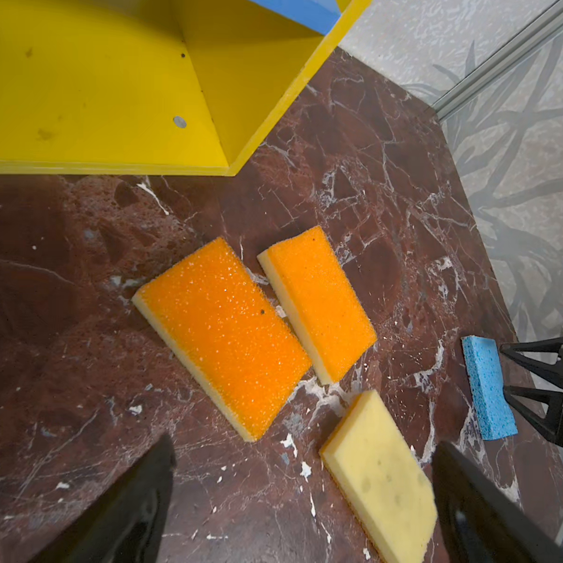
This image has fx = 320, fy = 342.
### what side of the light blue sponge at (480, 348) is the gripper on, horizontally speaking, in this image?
left

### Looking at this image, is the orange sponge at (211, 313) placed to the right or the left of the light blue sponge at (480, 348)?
left

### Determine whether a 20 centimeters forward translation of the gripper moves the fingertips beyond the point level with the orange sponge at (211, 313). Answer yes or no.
Yes

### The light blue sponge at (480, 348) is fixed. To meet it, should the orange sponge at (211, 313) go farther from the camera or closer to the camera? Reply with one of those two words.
farther

